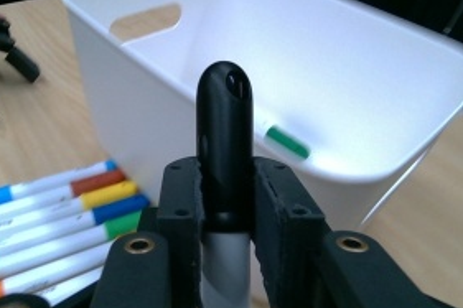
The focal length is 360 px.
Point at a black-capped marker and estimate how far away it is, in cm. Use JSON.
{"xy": [223, 137], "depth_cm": 9.7}
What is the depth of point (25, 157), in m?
0.344
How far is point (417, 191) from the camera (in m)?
0.344
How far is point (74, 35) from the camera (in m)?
0.257
